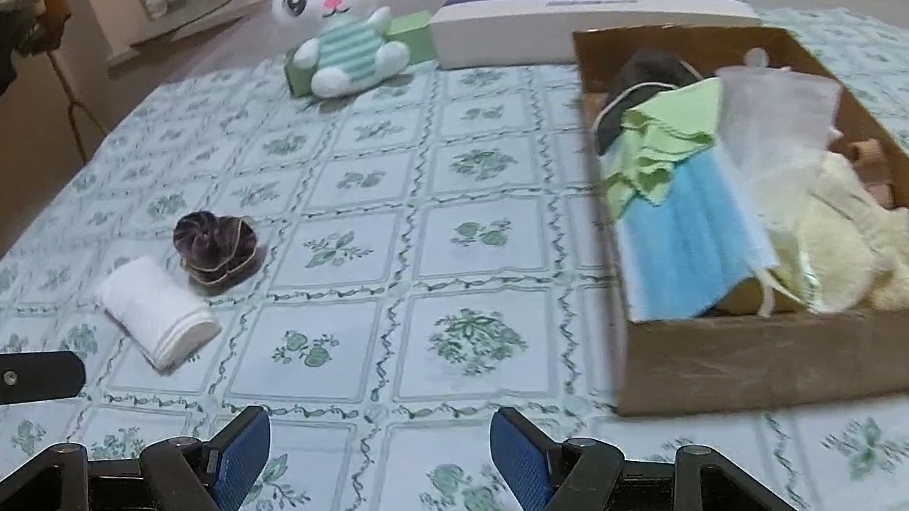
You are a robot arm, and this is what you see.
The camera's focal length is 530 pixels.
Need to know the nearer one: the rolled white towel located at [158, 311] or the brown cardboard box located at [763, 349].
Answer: brown cardboard box
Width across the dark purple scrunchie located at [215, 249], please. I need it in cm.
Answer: 5.9
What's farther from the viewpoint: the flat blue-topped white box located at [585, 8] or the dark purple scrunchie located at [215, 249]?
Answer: flat blue-topped white box
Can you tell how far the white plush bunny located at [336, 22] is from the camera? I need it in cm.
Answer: 50.9
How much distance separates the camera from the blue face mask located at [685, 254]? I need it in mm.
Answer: 238
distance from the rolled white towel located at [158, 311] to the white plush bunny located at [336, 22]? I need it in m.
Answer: 0.364
